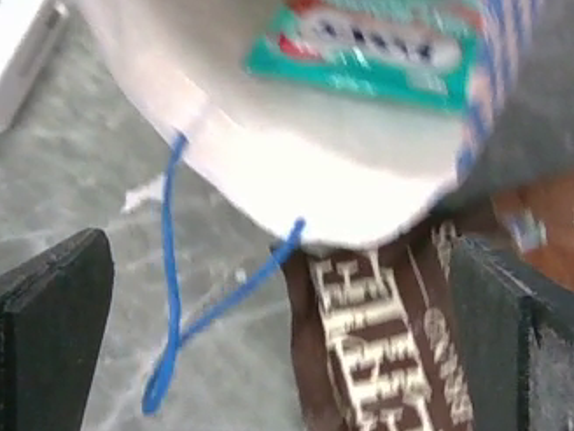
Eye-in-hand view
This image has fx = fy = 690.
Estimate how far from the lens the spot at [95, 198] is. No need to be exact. 0.45 m.
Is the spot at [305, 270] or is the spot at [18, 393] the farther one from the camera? The spot at [305, 270].
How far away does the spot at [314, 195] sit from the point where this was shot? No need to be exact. 0.34 m.
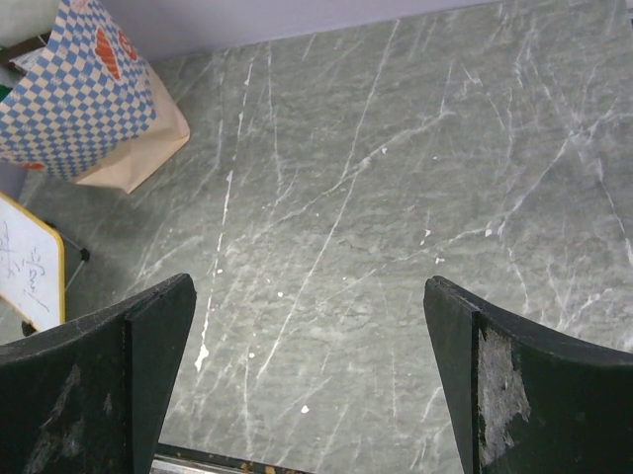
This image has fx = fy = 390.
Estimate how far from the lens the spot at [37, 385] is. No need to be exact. 0.07 m.
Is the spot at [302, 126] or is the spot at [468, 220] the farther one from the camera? The spot at [302, 126].
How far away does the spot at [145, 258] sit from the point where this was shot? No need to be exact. 0.66 m.
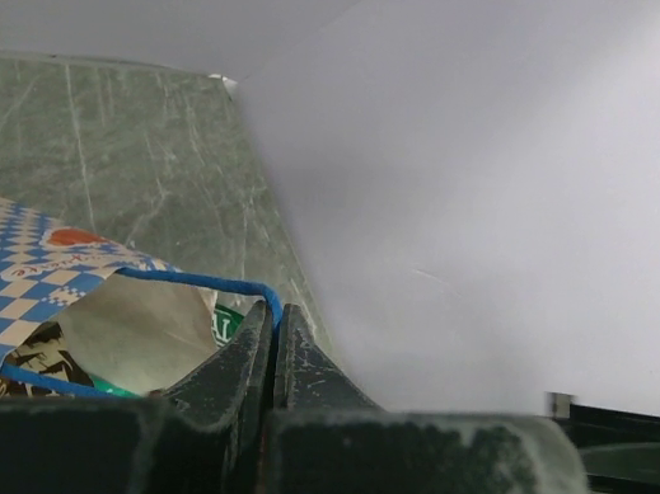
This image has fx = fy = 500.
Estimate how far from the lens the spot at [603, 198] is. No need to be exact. 0.73 m.
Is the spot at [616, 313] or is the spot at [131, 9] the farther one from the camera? The spot at [616, 313].
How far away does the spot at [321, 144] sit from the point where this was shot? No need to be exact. 0.91 m.
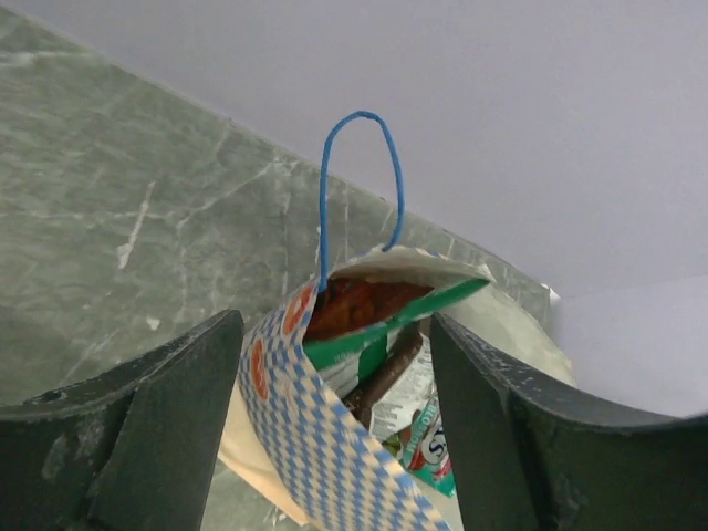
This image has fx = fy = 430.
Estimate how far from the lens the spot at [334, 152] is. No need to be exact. 0.61 m.
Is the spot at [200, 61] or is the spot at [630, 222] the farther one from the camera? The spot at [630, 222].
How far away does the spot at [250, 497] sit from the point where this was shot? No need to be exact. 0.47 m.
